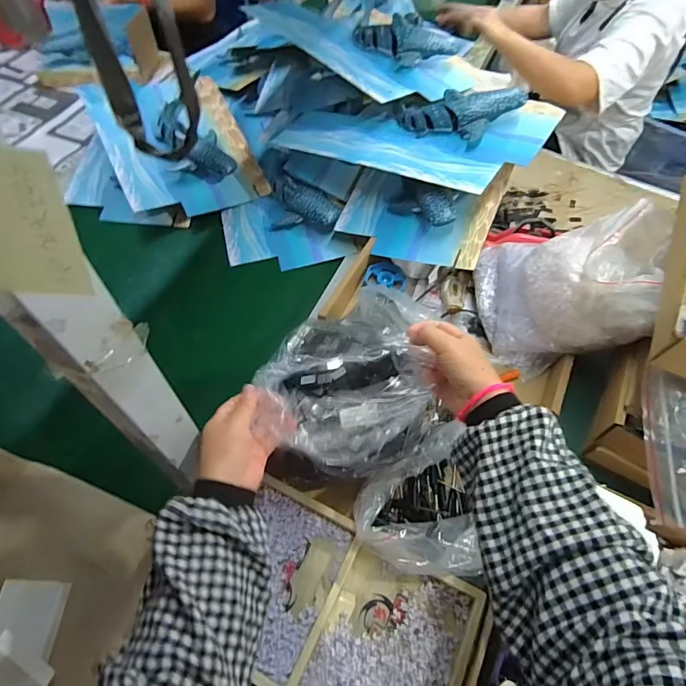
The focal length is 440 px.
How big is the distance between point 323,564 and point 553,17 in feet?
4.88

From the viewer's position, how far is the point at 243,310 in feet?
2.69

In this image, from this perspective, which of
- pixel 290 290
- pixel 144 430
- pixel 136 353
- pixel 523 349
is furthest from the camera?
pixel 290 290

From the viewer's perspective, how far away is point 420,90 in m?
0.82

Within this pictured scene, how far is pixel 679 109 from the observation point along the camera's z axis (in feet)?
5.63

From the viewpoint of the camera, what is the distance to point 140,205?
0.87m

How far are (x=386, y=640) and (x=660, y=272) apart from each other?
0.57 meters

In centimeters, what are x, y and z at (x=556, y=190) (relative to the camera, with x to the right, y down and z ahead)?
(49.7, -35.5, 103.2)

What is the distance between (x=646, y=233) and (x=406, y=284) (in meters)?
0.36

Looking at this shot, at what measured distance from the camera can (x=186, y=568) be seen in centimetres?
35.1

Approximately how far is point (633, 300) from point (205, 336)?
0.65 meters

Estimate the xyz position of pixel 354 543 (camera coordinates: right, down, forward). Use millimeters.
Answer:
(15, 249, 548)

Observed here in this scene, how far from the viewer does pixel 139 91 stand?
3.080ft

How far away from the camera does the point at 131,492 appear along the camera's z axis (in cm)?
56.6

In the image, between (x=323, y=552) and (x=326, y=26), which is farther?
(x=326, y=26)

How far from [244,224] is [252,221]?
16 millimetres

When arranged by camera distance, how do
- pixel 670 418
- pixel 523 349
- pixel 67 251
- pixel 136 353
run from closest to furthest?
pixel 67 251 < pixel 136 353 < pixel 670 418 < pixel 523 349

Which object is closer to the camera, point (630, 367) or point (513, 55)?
point (630, 367)

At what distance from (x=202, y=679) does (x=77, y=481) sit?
43.2 centimetres

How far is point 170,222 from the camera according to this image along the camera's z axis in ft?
3.04

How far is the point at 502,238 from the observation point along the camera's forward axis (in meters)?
0.77

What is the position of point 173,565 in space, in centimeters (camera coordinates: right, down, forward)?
(-13.3, 17.5, 34.8)

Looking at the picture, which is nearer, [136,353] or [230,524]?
[136,353]
